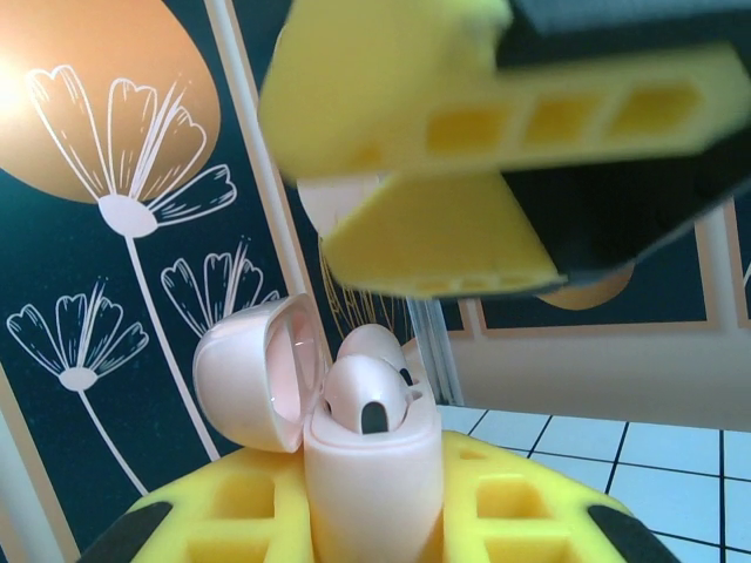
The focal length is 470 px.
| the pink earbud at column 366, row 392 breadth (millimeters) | 12 |
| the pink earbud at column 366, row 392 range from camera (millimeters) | 64 |
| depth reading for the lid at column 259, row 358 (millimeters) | 64 |
